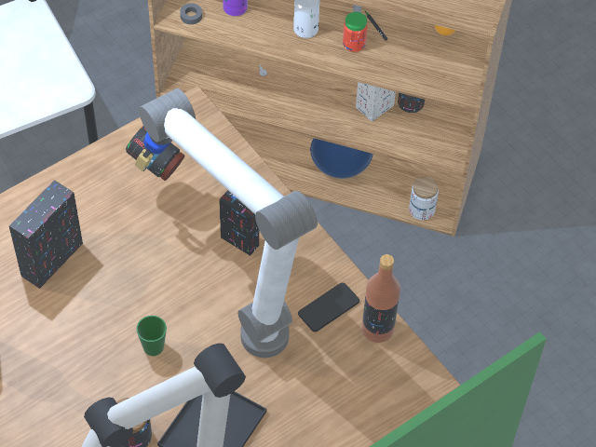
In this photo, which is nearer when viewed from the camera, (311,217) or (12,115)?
(311,217)

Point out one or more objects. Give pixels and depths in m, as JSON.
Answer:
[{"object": "cup", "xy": [152, 334], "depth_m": 3.578}, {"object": "box", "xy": [47, 234], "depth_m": 3.541}]

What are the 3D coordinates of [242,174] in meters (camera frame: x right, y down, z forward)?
(-0.112, -0.099, 3.141)

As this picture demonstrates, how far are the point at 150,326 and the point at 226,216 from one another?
31.9 centimetres

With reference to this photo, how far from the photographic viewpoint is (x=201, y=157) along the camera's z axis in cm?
321.8

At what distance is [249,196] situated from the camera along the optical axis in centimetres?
311.0

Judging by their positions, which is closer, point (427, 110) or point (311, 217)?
point (311, 217)

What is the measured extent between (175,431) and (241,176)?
665 mm

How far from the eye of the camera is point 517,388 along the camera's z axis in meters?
3.208

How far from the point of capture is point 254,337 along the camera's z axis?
3.501 metres

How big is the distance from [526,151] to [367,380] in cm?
138.6

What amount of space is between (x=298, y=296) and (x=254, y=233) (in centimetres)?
18.2

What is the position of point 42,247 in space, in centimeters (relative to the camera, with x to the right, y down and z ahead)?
(-58.6, 5.4, 355.6)

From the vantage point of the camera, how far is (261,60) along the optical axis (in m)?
4.465

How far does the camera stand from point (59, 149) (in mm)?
4652

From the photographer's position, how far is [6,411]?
348.2cm

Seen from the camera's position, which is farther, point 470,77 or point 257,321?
point 470,77

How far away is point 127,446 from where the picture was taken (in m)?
3.397
